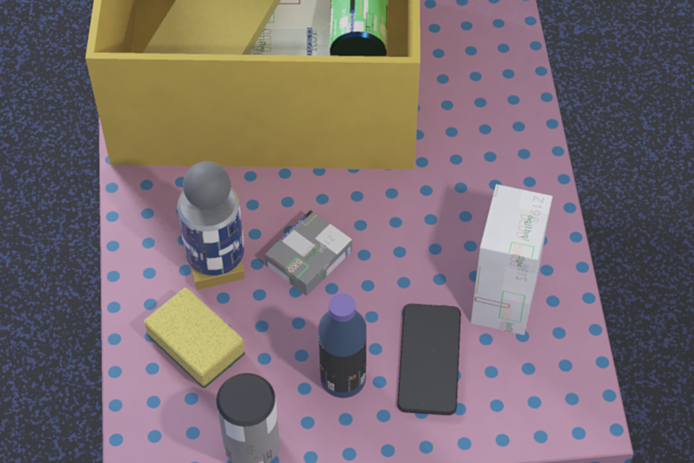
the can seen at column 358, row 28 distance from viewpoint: 1.98 m.
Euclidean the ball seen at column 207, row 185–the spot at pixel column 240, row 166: 0.24 m.
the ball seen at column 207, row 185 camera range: 1.80 m.
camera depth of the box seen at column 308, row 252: 1.93 m.
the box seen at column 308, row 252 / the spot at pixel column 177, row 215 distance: 0.19 m.
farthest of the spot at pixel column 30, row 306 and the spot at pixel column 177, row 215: The spot at pixel column 30, row 306.
